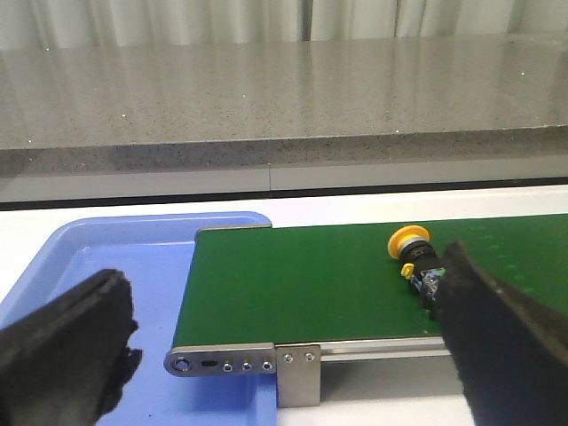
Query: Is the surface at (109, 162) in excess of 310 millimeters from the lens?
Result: Yes.
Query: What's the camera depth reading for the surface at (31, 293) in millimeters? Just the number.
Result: 448
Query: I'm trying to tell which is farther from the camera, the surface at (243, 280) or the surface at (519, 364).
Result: surface at (243, 280)
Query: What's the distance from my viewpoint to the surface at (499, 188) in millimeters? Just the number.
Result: 629
